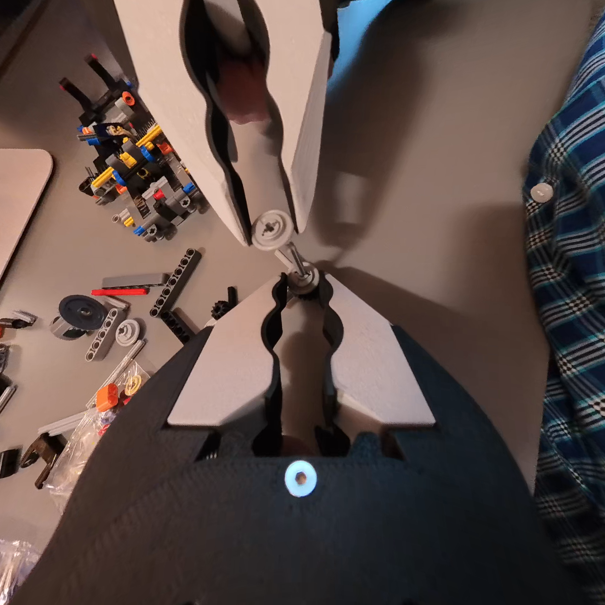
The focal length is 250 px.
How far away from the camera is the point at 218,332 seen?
91 mm

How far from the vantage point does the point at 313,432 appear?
141 mm

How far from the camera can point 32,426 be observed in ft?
0.589

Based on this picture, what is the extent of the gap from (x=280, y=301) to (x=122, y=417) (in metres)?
0.075

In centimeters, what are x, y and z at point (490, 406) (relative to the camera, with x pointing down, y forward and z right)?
(5.2, 12.7, 9.4)

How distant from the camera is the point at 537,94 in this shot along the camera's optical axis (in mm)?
162

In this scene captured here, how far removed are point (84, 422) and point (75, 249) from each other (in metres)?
0.142

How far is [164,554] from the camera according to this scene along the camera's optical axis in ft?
0.132

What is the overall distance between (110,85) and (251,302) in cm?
30.6

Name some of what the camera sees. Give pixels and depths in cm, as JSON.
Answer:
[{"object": "grey axle assembly", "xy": [299, 271], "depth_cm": 12.7}, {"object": "plaid shirt", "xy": [573, 262], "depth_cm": 10.5}, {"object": "grey round pulley disc", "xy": [272, 229], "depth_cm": 10.4}, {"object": "dark wheel", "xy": [83, 314], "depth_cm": 17.5}, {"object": "partly built model", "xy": [131, 164], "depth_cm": 19.0}, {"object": "black beam", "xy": [176, 285], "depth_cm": 17.6}]

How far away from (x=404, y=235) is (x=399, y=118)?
0.091m

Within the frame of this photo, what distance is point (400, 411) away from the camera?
0.065m

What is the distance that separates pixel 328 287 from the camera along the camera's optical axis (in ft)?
0.388

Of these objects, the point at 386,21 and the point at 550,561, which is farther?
the point at 386,21

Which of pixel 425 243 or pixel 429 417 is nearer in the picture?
pixel 429 417

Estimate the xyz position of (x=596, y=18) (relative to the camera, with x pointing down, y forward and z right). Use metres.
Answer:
(-0.185, 0.165, 0.191)

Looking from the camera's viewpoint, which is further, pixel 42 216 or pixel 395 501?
pixel 42 216

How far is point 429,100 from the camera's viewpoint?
177mm
